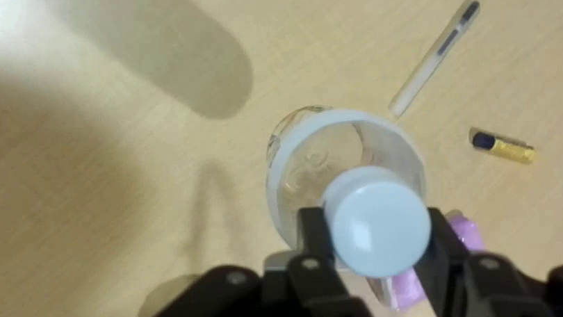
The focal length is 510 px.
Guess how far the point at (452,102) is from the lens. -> Approximately 20.2in.
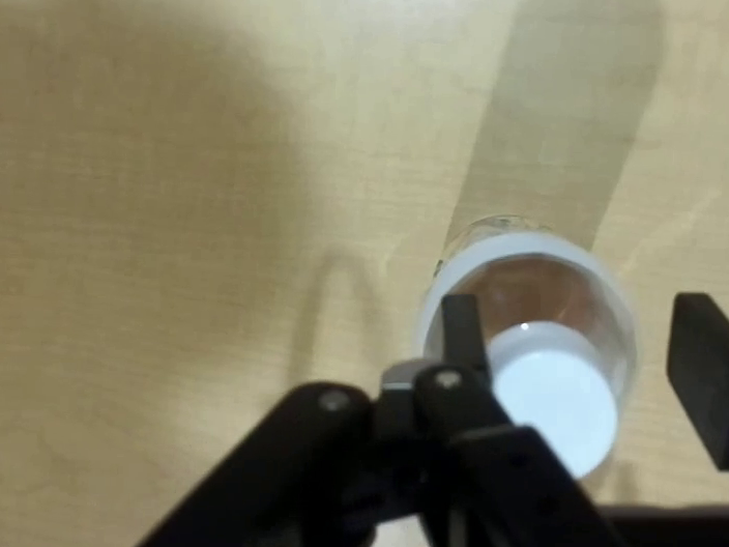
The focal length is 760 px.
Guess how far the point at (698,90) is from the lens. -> Approximately 13.4in.
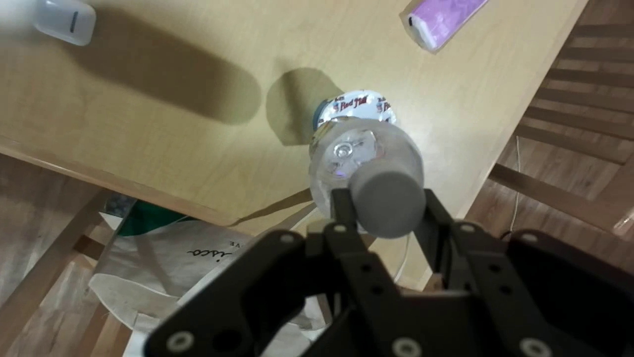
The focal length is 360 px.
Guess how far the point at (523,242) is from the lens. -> Approximately 4.7in.
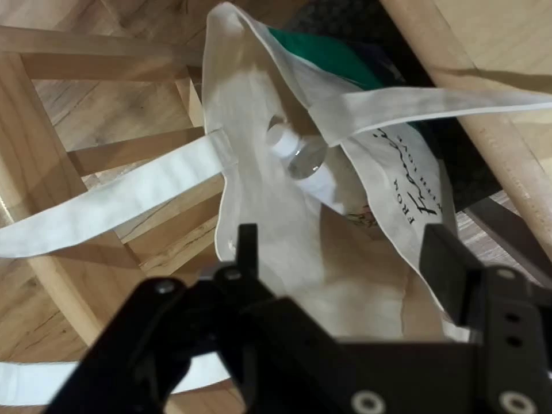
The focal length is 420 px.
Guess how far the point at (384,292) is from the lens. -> Approximately 18.3in.
